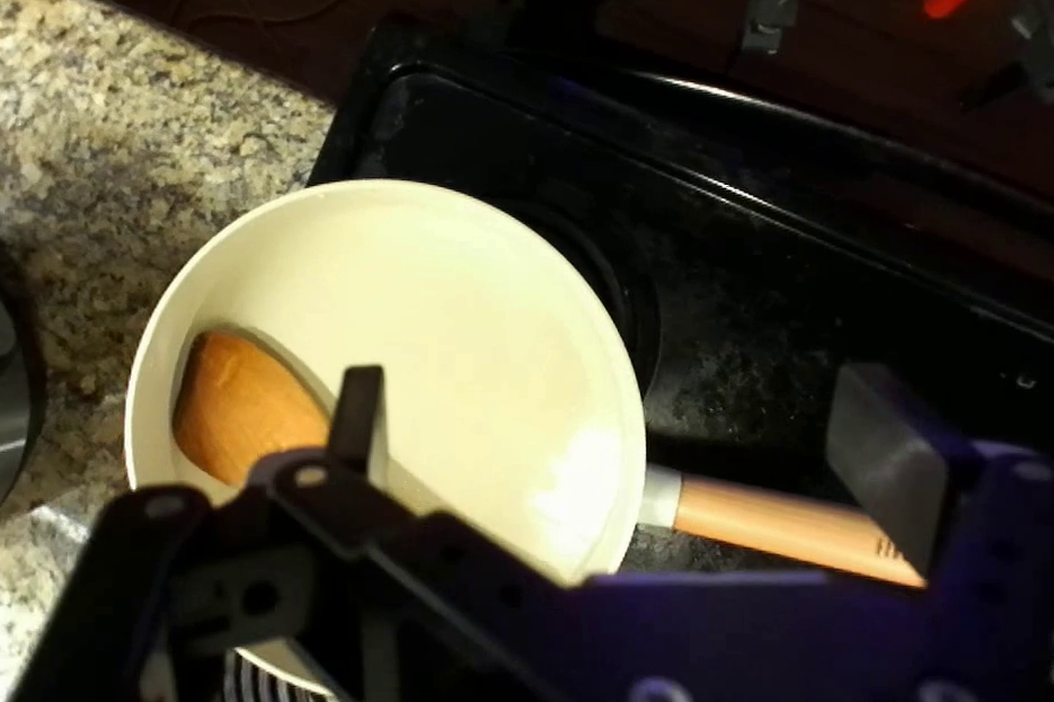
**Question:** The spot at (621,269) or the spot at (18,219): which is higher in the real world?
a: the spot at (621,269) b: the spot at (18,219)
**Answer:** a

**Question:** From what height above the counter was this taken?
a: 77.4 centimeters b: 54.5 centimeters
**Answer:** b

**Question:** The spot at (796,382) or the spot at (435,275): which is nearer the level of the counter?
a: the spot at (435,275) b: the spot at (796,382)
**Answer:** b

